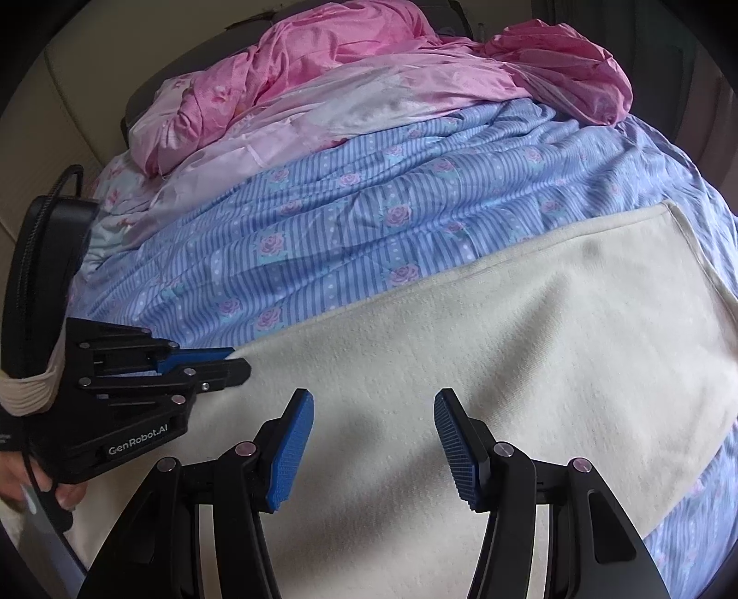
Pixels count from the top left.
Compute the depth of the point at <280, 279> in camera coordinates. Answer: 21.9 centimetres
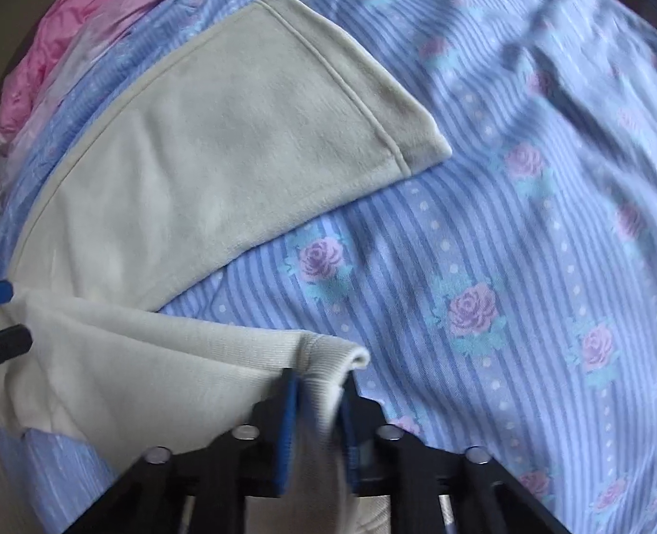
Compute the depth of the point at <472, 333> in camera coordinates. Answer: 9.9 centimetres
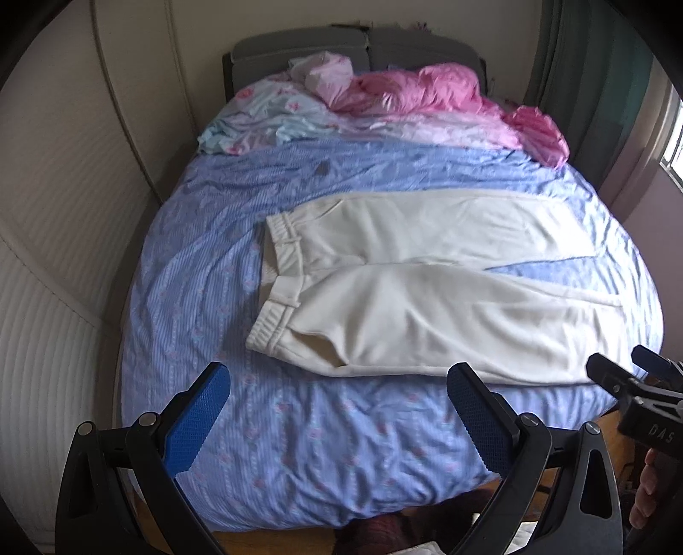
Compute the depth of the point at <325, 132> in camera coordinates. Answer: 72.6 centimetres
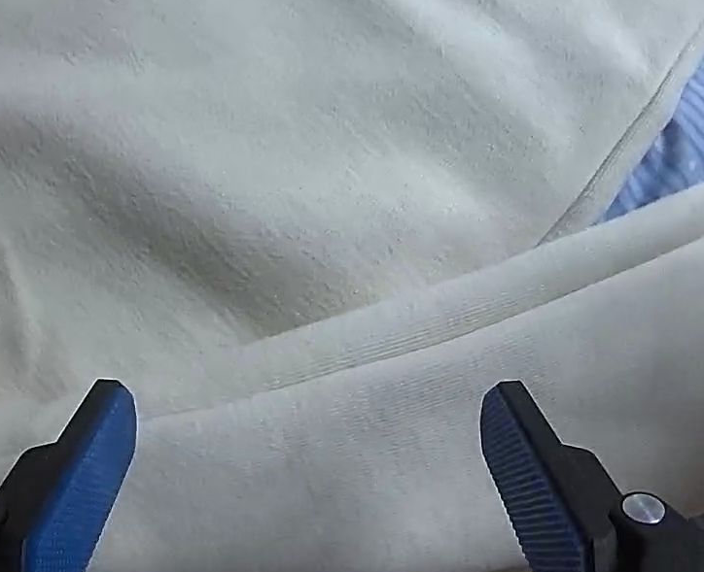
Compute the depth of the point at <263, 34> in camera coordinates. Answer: 17.2 centimetres
